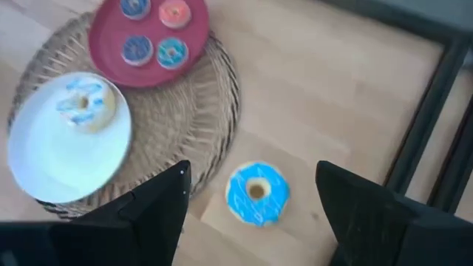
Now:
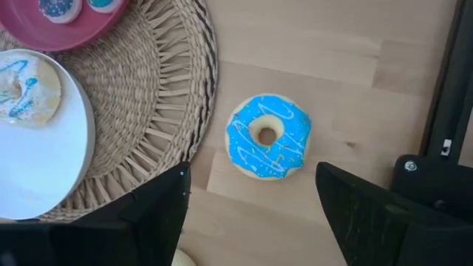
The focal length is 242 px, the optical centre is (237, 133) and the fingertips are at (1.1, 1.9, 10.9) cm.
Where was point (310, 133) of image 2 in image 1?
[288, 199]
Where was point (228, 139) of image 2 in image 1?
[229, 186]
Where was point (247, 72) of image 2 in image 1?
[255, 141]
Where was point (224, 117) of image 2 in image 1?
[230, 169]
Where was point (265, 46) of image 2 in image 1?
[272, 128]
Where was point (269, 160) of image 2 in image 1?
[254, 210]
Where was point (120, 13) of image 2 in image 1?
[178, 74]
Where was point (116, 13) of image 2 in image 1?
[176, 74]
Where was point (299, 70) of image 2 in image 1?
[291, 152]
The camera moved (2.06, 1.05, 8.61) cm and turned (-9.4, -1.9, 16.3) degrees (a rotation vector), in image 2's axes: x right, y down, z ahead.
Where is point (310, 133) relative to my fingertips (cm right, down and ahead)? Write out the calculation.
In image 1: (288, 199)
Lens distortion: small
With the camera's turn undone = (288, 199) rotated by (9.4, 1.9, -16.3) degrees = (306, 141)
Shift in y = 141 − 133 = 8 px, too small to triangulate
Depth by eye ≈ 21.5 cm
Right of the camera = (x − centre x) × depth ÷ focal length = (310 − 237) × 21.5 ÷ 242 = 6.5 cm
Down from the camera = (y − centre y) × depth ÷ focal length = (133 − 133) × 21.5 ÷ 242 = 0.0 cm
Offset = (right, down, depth) − fingertips = (6.5, 0.0, 21.5) − (1.1, 1.9, 10.9) = (5.4, -1.9, 10.6) cm
If I closed now, would that point be between the fingertips? no
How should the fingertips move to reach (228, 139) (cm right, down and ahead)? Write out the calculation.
In image 1: (229, 186)
Lens distortion: small
With the camera's turn undone = (229, 186) rotated by (9.4, 1.9, -16.3) degrees = (246, 145)
Shift in x = 246 − 228 = 18 px
Pixels from centre = 246 − 237 = 9 px
Depth = (focal length × move right − pixels from centre × move ahead) ÷ shift = (242 × 2.06 − 9 × 8.61) ÷ 18 = (498.52 − 77.49) ÷ 18 = 421.03 ÷ 18 = 23.4 cm
Right of the camera = (x − centre x) × depth ÷ focal length = (228 − 237) × 23.4 ÷ 242 = -0.9 cm
Down from the camera = (y − centre y) × depth ÷ focal length = (139 − 133) × 23.4 ÷ 242 = 0.6 cm
Offset = (right, down, depth) − fingertips = (-0.9, 0.6, 23.4) − (1.1, 1.9, 10.9) = (-2.0, -1.3, 12.5) cm
If I closed now, would that point be between the fingertips? no
